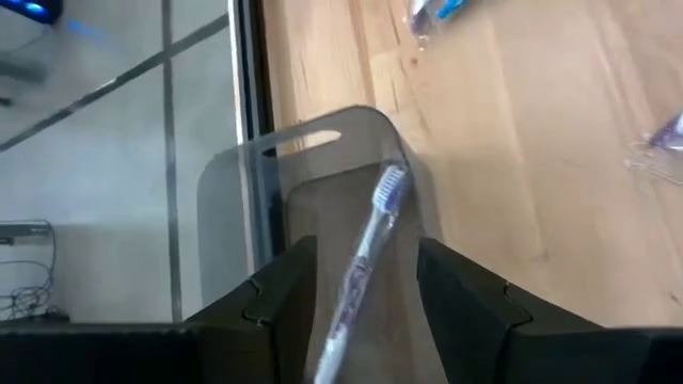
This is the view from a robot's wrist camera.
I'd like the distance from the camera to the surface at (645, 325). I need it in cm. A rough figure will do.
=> approximately 17 cm
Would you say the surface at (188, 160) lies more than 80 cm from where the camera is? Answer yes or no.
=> yes
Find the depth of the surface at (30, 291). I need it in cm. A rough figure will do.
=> approximately 216 cm
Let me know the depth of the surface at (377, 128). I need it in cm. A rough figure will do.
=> approximately 18 cm
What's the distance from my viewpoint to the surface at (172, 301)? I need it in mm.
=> approximately 1644 mm
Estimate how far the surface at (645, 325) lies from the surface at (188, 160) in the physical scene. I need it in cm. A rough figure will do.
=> approximately 180 cm
